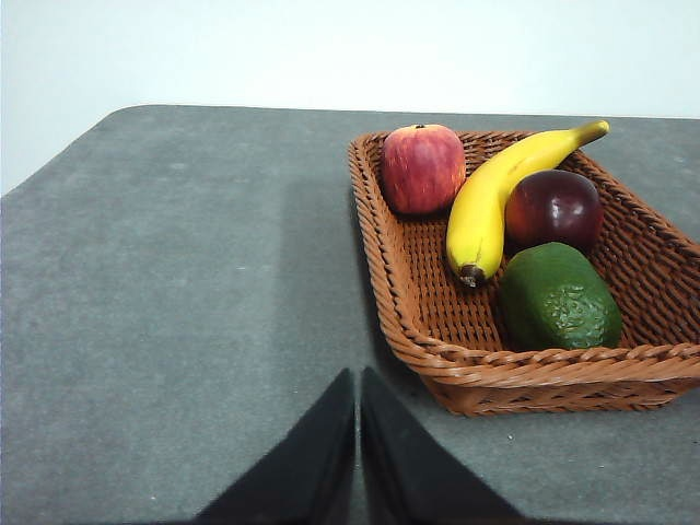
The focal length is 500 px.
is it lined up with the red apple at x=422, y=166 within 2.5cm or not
no

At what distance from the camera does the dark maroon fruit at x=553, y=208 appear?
32.7cm

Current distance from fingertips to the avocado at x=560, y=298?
16.3cm

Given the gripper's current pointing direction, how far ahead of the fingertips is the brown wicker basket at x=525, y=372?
7.2cm

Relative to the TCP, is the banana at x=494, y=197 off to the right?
yes

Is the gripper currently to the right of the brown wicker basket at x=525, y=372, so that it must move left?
no

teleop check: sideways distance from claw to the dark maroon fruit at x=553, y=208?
right by 12.7cm

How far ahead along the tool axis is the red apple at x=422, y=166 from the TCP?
26.9cm

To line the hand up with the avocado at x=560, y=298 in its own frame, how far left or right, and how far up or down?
right by 10.1cm, then down by 3.3cm

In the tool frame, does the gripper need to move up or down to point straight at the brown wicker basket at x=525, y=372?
down

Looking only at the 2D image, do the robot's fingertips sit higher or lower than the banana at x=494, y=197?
lower

